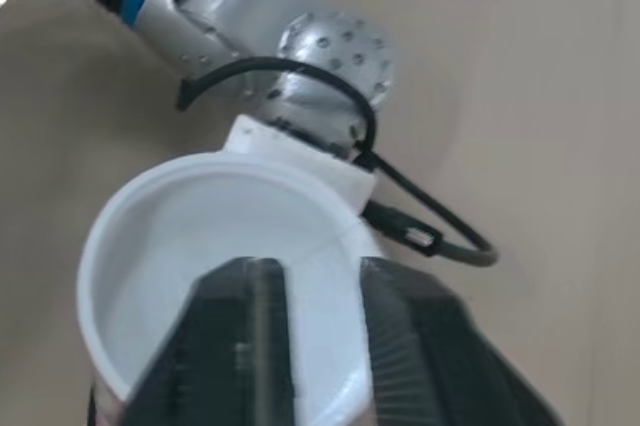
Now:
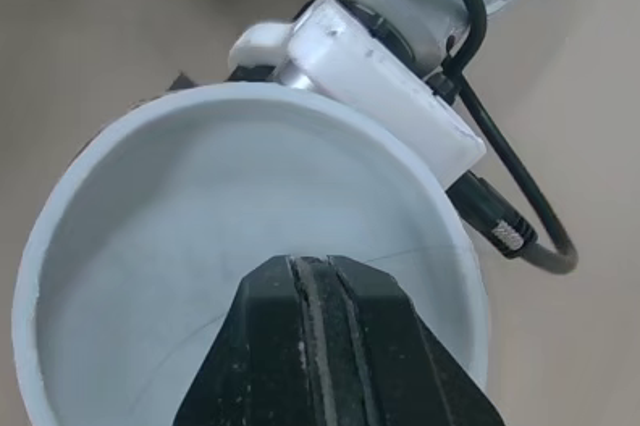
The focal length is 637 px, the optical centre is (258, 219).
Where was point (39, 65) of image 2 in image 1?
[55, 232]
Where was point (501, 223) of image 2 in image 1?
[410, 230]
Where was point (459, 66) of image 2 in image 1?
[369, 147]
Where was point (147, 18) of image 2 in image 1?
[129, 179]
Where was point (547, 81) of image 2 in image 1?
[451, 147]
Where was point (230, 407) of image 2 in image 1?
on the gripper
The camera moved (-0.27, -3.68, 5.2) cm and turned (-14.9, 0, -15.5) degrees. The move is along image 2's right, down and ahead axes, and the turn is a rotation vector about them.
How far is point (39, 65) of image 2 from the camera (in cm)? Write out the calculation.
In image 1: (55, 232)
Lens distortion: small
Corrected for the turn = (55, 232) rotated by (14.9, 0, 15.5) degrees = (74, 7)
Parallax in y = 7 - 65 = -58 px
Pixels from centre = 7 - 219 = -212 px
Depth = (focal length · move down - pixels from centre · move ahead) / parallax = (637 · (-3.68) - (-212) · 5.2) / (-58) = (-2344.16 - (-1102.4)) / (-58) = -1241.76 / (-58) = 21.4 cm
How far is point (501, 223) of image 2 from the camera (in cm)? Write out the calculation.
In image 1: (410, 230)
Lens distortion: small
Corrected for the turn = (410, 230) rotated by (14.9, 0, 15.5) degrees = (427, 105)
Parallax in y = 105 - 223 = -118 px
Pixels from centre = 105 - 219 = -114 px
Depth = (focal length · move down - pixels from centre · move ahead) / parallax = (637 · (-3.68) - (-114) · 5.2) / (-118) = (-2344.16 - (-592.8)) / (-118) = -1751.36 / (-118) = 14.8 cm
